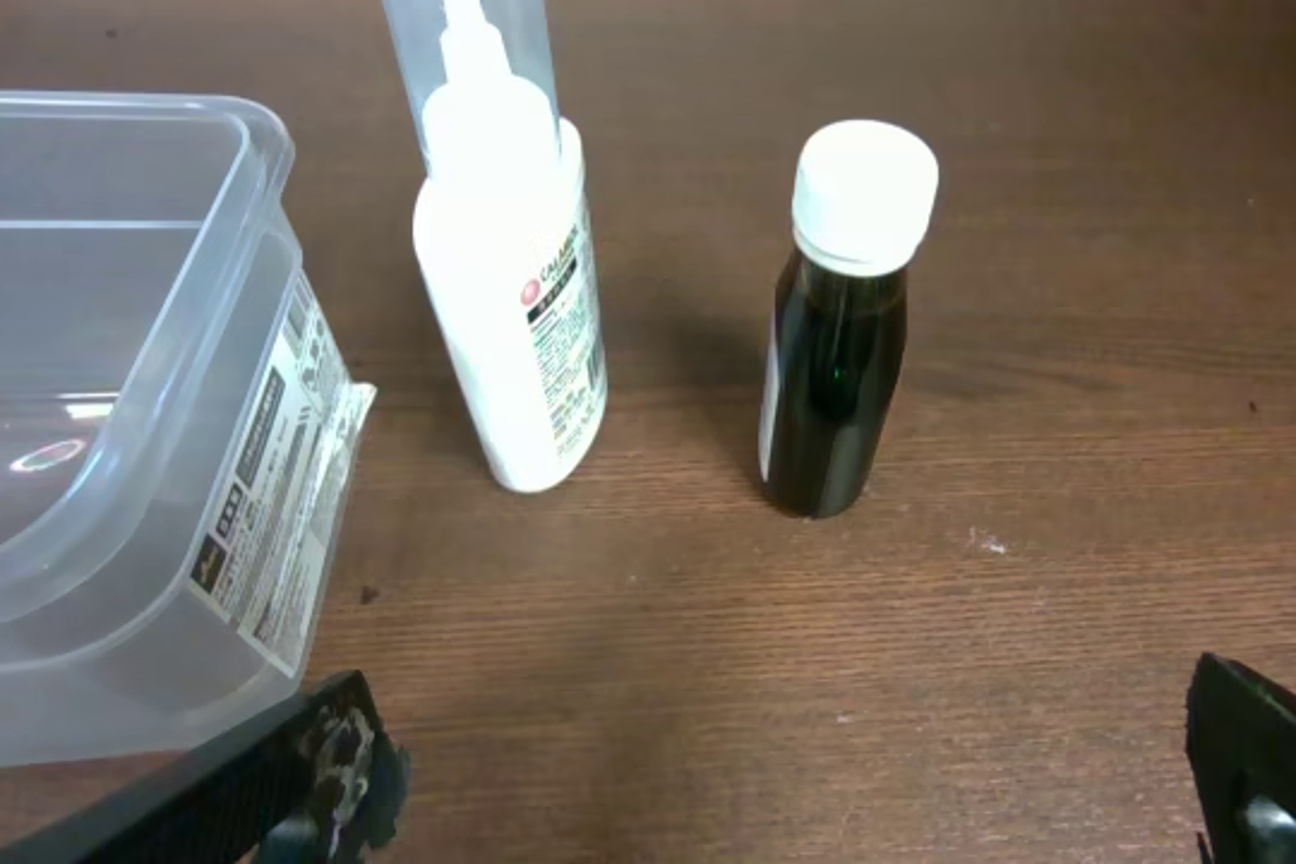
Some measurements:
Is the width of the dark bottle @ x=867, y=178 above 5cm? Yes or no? No.
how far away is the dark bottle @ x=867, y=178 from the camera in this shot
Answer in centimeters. 16.3
